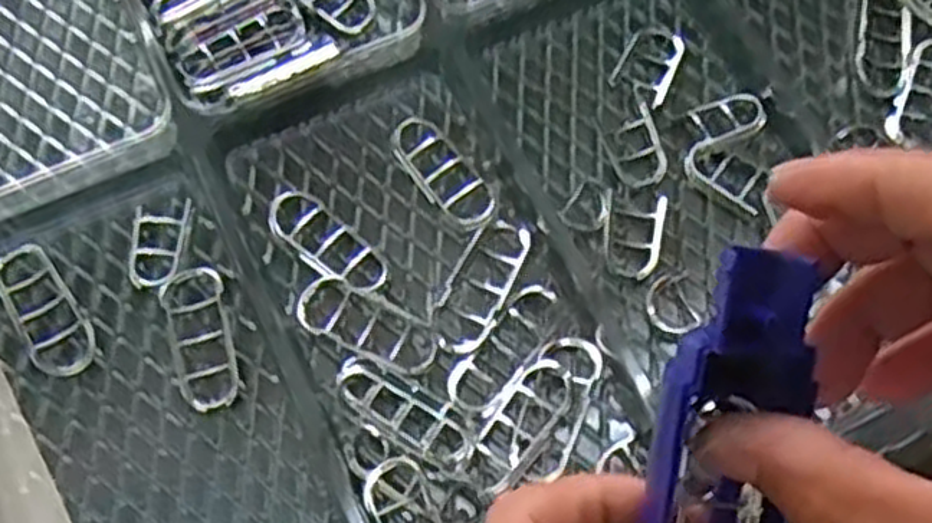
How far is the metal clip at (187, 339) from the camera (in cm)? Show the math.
Endpoints: (186, 269), (219, 409)
Physical span ≈ 5.1 cm
Span in pixels = √((219 − 186)² + (409 − 269)²) = 144 px
Focal length ≈ 990 px
Depth = focal length × physical span / span in pixels = 990 × 5.1 / 144 = 35.1 cm
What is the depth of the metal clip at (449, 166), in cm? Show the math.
Endpoints: (398, 124), (484, 222)
Physical span ≈ 5.0 cm
Span in pixels = √((484 − 398)² + (222 − 124)²) = 130 px
Depth = focal length × physical span / span in pixels = 990 × 5.0 / 130 = 38.1 cm
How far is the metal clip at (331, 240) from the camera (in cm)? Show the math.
Endpoints: (273, 198), (377, 289)
Physical span ≈ 5.1 cm
Span in pixels = √((377 − 273)² + (289 − 198)²) = 138 px
Depth = focal length × physical span / span in pixels = 990 × 5.1 / 138 = 36.6 cm
